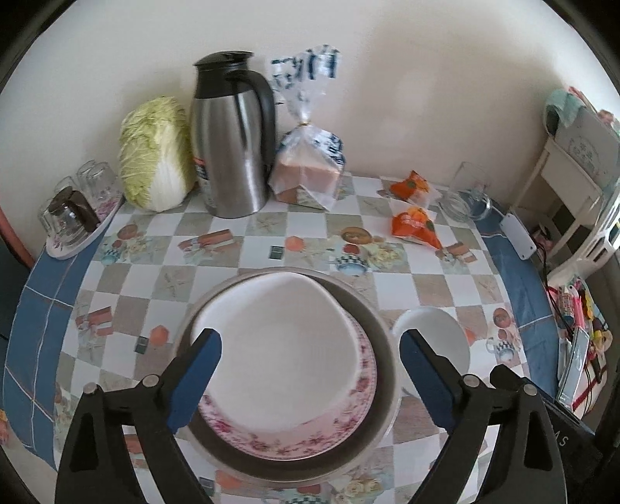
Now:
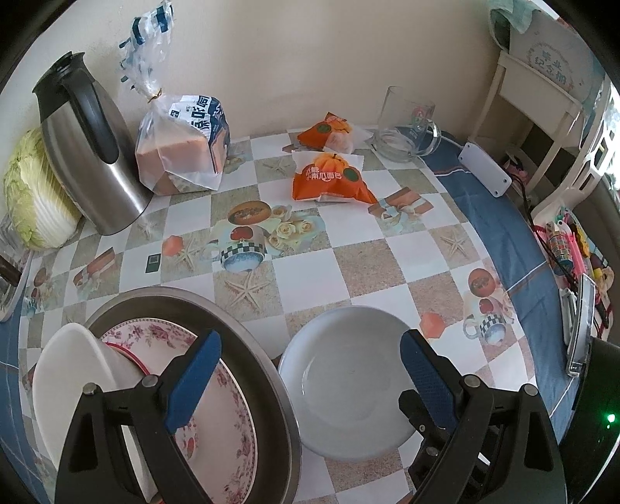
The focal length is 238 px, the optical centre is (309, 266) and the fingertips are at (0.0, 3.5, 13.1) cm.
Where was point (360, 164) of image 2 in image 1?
[434, 218]
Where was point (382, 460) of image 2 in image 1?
[429, 422]
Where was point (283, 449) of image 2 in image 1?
[387, 395]
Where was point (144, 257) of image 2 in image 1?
[267, 246]
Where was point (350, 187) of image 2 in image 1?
[428, 234]
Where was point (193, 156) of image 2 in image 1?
[326, 181]
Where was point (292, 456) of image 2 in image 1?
[394, 402]
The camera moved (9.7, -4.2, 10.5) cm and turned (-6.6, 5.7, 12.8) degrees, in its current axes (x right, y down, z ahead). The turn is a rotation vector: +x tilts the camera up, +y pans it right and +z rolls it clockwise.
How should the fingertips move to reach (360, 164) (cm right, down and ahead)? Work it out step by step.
In image 1: (434, 218)
Lens distortion: too large to triangulate
Depth by eye: about 30.8 cm
Right of the camera: about 7.3 cm
Down from the camera: about -14.4 cm
From the fingertips = (right, down, depth) - fingertips = (7.3, -14.4, 30.8) - (0.0, 3.5, 13.1) = (7.3, -17.9, 17.7) cm
Between the fingers? no
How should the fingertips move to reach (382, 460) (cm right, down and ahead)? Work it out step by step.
In image 1: (429, 422)
Lens distortion: too large to triangulate
Depth by eye: about 15.6 cm
Right of the camera: about 6.7 cm
Down from the camera: about 17.8 cm
From the fingertips = (right, down, depth) - fingertips = (6.7, 17.8, 15.6) - (0.0, 3.5, 13.1) = (6.7, 14.3, 2.5) cm
Between the fingers? no
